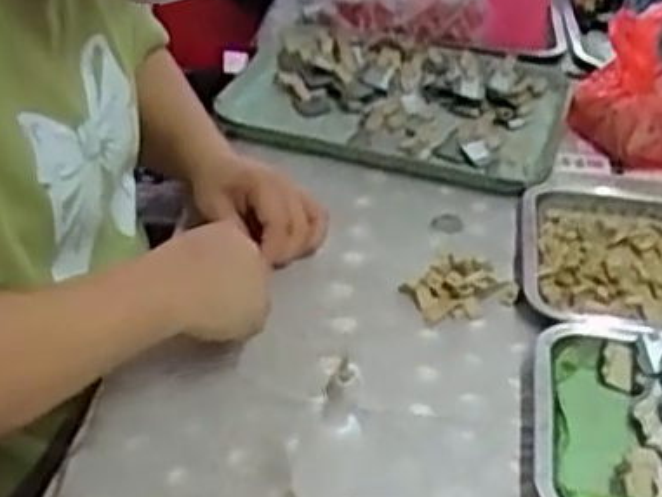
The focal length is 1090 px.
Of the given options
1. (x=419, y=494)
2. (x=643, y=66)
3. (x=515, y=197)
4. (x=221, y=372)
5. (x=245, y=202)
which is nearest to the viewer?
(x=419, y=494)

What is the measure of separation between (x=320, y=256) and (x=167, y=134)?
6.83 inches

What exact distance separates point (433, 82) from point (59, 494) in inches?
24.82

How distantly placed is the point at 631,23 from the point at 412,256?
0.40 metres

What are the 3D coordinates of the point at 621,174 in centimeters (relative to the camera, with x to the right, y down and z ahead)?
(28.4, -7.2, 104.8)

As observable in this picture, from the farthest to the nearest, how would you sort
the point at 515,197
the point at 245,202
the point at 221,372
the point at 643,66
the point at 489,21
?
the point at 489,21 > the point at 643,66 > the point at 515,197 > the point at 245,202 > the point at 221,372

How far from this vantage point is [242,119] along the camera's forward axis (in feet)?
3.56

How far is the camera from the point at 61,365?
0.66m

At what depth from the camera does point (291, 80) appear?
114.9cm

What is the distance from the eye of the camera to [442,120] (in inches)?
42.87

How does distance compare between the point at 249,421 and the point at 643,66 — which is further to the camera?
the point at 643,66

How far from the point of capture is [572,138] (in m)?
1.07

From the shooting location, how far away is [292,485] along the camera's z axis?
0.68m

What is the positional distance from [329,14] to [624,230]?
0.47 m

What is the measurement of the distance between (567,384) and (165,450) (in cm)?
29.3

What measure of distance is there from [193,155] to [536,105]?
0.38 metres

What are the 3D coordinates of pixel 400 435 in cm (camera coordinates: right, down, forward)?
(4.6, 12.5, 72.4)

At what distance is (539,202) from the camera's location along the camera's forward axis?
972mm

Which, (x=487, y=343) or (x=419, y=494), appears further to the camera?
(x=487, y=343)

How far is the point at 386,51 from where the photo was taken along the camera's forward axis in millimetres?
1156

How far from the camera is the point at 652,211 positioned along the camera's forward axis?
98.0 centimetres

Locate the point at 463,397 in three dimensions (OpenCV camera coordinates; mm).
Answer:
(96, 108, 784)
